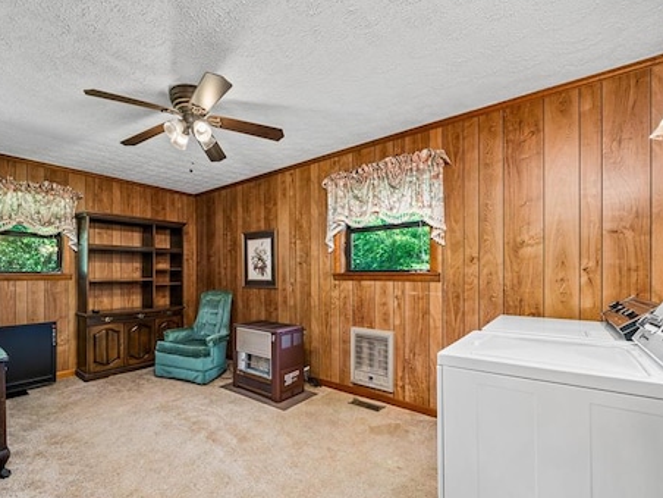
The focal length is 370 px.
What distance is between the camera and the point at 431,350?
3.29m

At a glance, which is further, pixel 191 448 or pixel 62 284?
pixel 62 284

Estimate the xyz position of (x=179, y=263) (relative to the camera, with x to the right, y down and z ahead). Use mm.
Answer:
(-2266, 220, 5129)

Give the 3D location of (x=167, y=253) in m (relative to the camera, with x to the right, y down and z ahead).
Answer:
(-2.38, 0.07, 5.00)

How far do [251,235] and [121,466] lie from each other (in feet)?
10.0

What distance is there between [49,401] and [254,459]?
233cm

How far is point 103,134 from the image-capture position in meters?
3.13

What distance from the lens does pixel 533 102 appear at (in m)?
2.95

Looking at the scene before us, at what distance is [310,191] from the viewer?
419 centimetres

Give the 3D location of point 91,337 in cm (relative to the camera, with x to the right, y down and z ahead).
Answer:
(-280, 102, 386)

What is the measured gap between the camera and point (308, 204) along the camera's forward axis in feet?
13.8

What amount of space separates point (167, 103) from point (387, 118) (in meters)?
1.74

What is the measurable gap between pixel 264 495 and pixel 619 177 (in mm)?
2955

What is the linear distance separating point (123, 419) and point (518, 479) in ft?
9.67

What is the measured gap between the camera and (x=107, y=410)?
2.99 metres

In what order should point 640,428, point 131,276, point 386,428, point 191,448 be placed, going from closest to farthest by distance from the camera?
1. point 640,428
2. point 191,448
3. point 386,428
4. point 131,276

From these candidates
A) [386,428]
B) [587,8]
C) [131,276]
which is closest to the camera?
[587,8]

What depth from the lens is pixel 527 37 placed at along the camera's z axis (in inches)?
86.9

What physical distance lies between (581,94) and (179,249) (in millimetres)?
4643

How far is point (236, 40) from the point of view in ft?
6.51

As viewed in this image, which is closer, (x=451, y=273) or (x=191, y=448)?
(x=191, y=448)

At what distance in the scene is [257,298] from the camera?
15.4 ft

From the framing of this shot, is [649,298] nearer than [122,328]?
Yes
